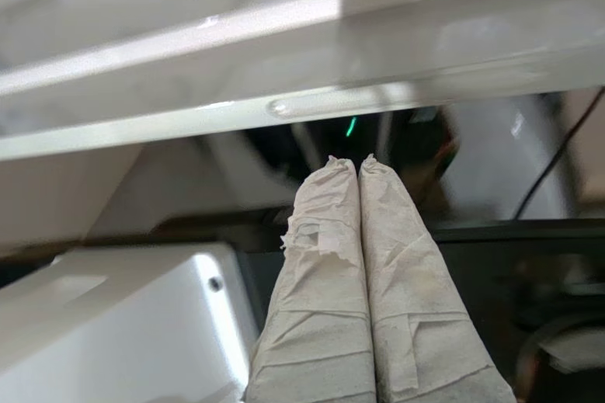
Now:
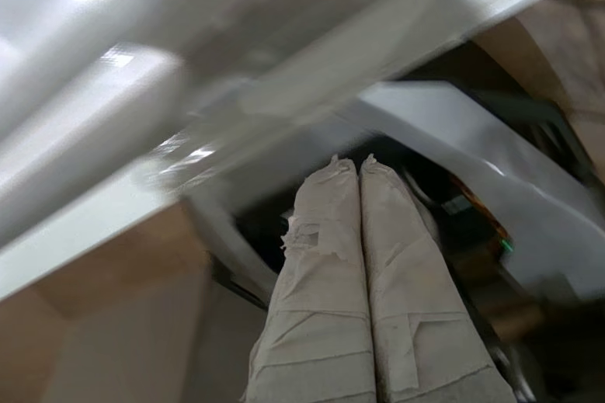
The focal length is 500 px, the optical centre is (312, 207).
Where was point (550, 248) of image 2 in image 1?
[491, 173]
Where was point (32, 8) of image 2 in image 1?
out of view
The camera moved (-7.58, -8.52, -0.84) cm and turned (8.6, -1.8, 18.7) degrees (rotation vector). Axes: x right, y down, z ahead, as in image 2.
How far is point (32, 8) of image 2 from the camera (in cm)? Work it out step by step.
Match in image 1: out of view, so can't triangulate
Depth ≈ 29.4 cm
